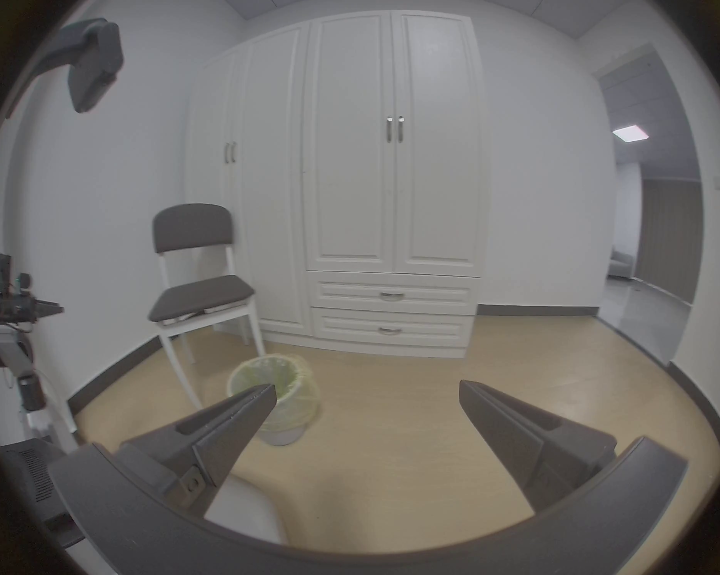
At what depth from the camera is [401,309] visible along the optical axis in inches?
35.48

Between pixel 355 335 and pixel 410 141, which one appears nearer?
pixel 410 141

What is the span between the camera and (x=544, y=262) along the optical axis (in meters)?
1.187

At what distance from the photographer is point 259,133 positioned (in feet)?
2.403

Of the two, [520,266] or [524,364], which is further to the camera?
[520,266]

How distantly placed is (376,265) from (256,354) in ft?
2.633

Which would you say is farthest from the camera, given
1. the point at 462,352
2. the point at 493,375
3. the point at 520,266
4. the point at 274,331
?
the point at 520,266

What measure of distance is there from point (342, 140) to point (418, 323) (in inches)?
34.49

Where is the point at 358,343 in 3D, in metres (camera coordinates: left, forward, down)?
(0.009, 1.015, 0.291)

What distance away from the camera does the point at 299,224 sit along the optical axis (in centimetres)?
85.2

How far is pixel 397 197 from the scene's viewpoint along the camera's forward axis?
2.478 ft

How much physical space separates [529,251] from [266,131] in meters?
1.815

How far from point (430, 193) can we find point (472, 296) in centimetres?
48.3

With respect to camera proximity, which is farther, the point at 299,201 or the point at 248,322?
the point at 248,322

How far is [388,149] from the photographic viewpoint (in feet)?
2.280

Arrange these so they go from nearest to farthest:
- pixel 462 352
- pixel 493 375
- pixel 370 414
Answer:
pixel 370 414
pixel 493 375
pixel 462 352

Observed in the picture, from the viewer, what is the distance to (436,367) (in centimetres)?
91.0

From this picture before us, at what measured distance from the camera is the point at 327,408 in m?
0.697

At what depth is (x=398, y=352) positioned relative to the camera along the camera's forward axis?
3.257 feet

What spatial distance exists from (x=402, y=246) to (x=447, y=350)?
57.2cm

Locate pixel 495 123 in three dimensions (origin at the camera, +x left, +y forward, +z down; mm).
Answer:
(-924, 947, -1125)

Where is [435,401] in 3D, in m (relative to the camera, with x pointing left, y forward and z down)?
(-0.305, 0.709, 0.460)

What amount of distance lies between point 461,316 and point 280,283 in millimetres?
889
